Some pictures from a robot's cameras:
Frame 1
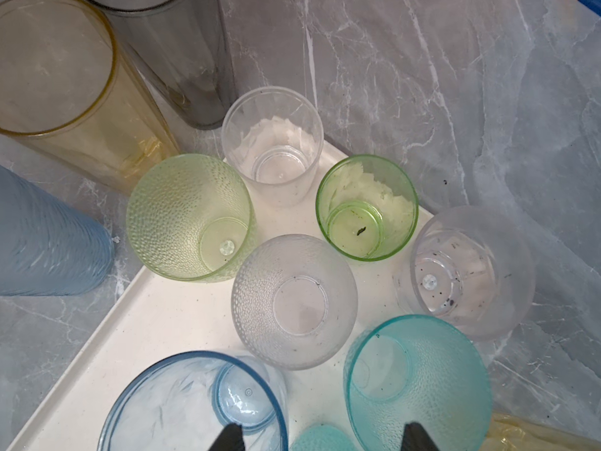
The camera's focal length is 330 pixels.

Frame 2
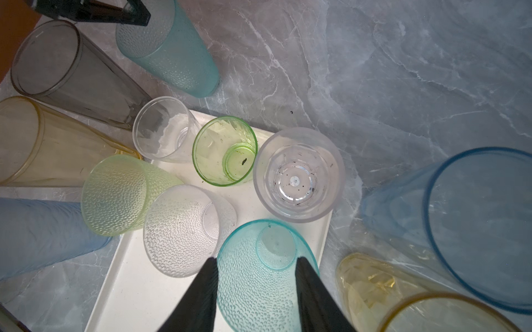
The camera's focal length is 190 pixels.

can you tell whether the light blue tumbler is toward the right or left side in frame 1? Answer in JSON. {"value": "right"}
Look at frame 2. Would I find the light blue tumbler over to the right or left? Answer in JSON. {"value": "left"}
